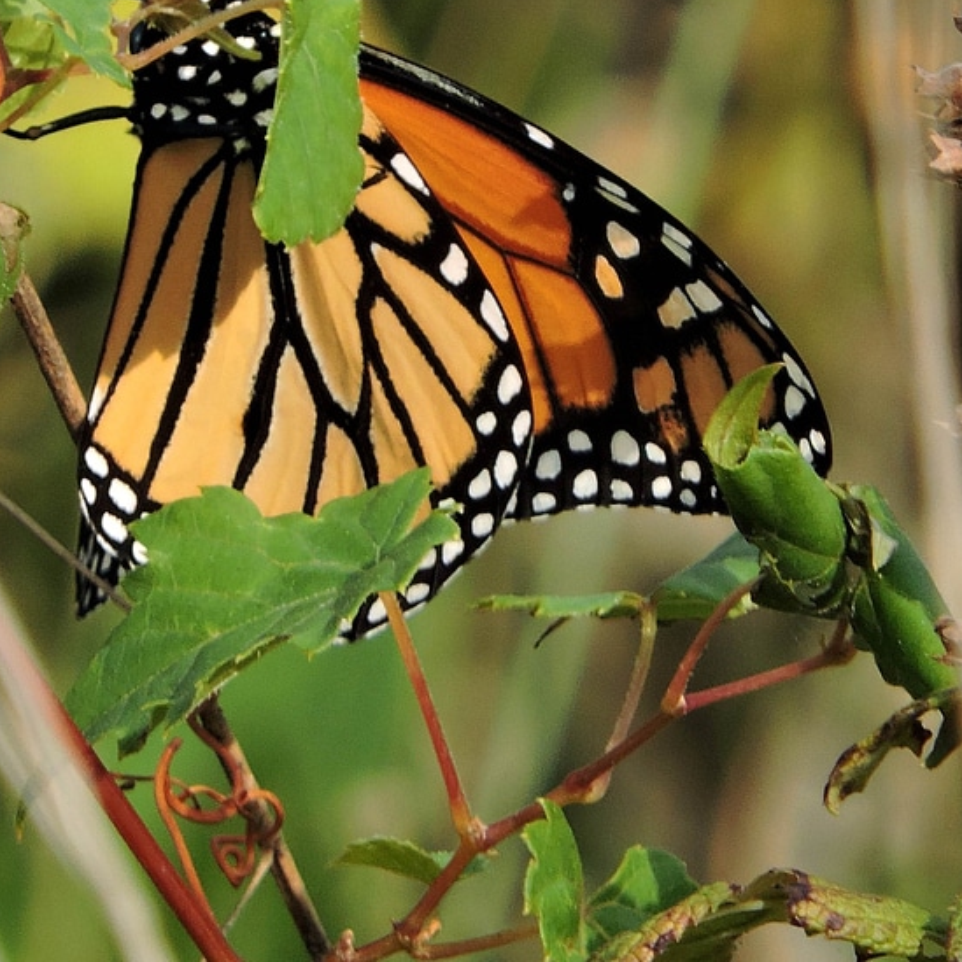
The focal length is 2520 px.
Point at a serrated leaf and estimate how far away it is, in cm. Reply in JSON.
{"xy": [242, 596], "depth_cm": 19.1}
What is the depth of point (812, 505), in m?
0.185
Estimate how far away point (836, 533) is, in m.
0.187
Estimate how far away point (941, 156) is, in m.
0.182
